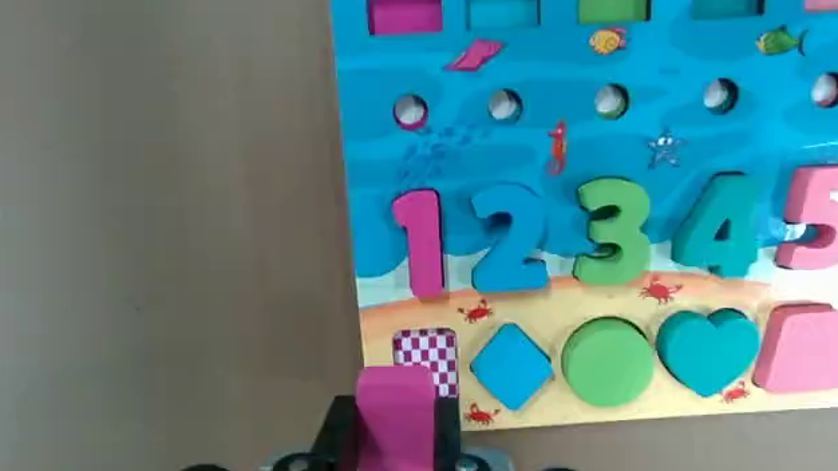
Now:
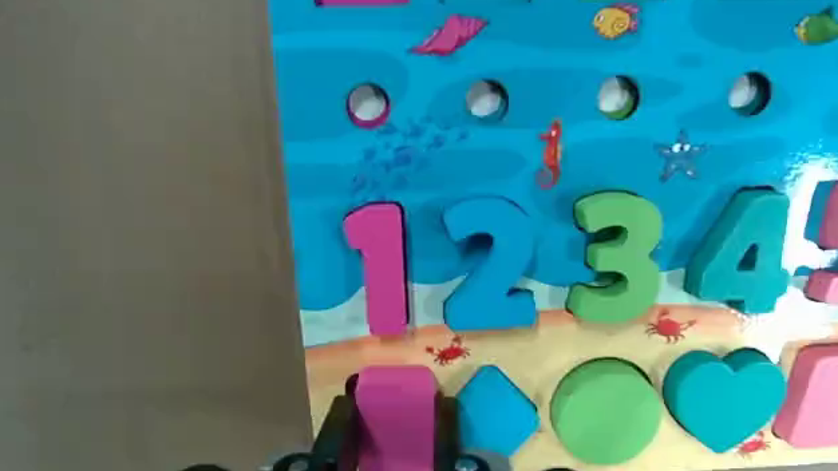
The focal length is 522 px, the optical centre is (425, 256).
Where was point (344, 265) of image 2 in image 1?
[392, 240]
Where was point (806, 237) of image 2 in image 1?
[773, 214]
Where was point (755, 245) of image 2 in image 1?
[728, 220]
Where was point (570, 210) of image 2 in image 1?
[574, 193]
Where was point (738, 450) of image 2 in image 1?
[723, 396]
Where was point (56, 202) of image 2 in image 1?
[163, 193]
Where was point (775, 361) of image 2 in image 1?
[751, 319]
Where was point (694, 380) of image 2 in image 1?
[682, 336]
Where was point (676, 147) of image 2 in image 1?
[661, 141]
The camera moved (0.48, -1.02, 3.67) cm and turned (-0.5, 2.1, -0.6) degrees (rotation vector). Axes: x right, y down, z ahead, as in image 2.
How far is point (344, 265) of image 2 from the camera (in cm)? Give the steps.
Same point in image 1: (392, 240)
Lens distortion: small
With the camera's turn undone = (392, 240) rotated by (0.5, -2.1, 0.6) degrees = (373, 235)
Parallax in y = 235 − 265 = -30 px
Pixels from centre = 235 − 256 = -21 px
Depth = (focal length × move down − pixels from centre × move ahead) ÷ parallax = (522 × (-1.02) − (-21) × 3.67) ÷ (-30) = (-532.44 − (-77.07)) ÷ (-30) = -455.37 ÷ (-30) = 15.2 cm
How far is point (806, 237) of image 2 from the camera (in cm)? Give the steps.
Same point in image 1: (773, 214)
Lens distortion: small
With the camera's turn undone = (773, 214) rotated by (0.5, -2.1, 0.6) degrees = (747, 214)
Parallax in x = 747 − 806 = -59 px
Pixels from centre = 747 − 425 = 322 px
Depth = (focal length × move right − pixels from centre × move ahead) ÷ parallax = (522 × 0.48 − 322 × 3.67) ÷ (-59) = (250.56 − 1181.74) ÷ (-59) = -931.18 ÷ (-59) = 15.8 cm
